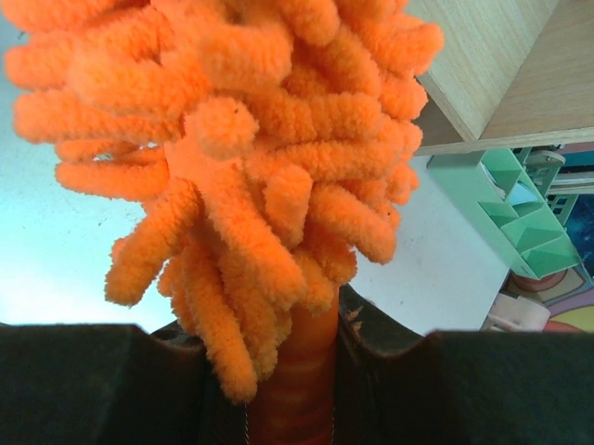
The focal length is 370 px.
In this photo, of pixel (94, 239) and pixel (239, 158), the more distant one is pixel (94, 239).
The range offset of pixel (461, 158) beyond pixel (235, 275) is 0.447 m.
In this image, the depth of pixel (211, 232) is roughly 0.078 m.
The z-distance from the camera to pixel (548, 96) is 0.230 m.
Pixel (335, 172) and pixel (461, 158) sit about 0.510 m from each other.
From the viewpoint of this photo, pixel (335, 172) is 0.076 m away.
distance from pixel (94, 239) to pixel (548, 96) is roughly 0.404 m
